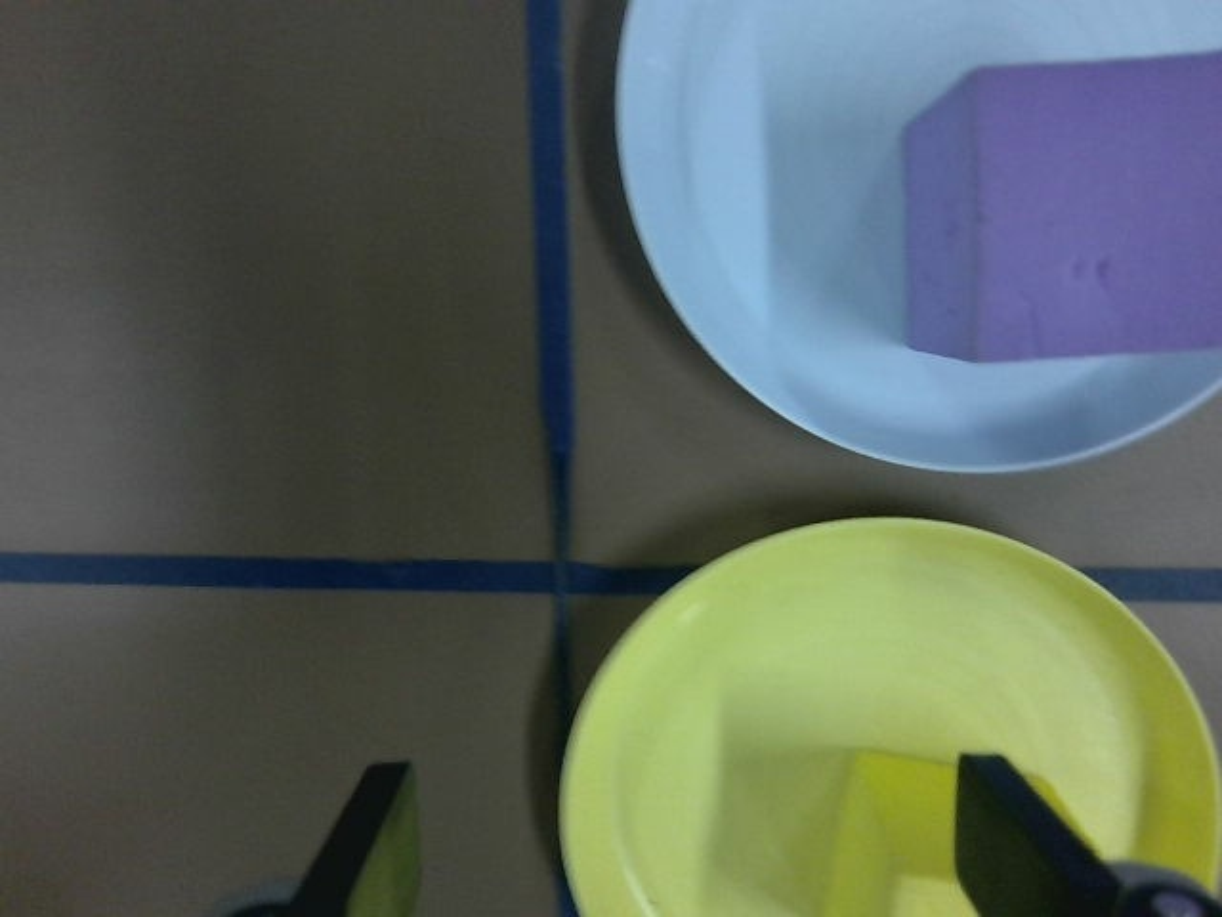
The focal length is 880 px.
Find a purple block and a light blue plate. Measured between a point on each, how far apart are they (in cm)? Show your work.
Purple block: at (1070, 209), depth ≈ 18.5 cm
Light blue plate: at (764, 249), depth ≈ 24.9 cm
Offset across the image ≈ 5.4 cm
Depth offset = 24.9 - 18.5 = 6.4 cm
Total distance = √(offset across the image² + depth offset²) = √(5.4² + 6.4²) = 8.4 cm
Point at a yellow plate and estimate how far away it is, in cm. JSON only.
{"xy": [764, 648], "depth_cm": 26.5}
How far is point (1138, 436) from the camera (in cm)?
23.8
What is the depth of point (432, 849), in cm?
29.0
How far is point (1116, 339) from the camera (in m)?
0.187
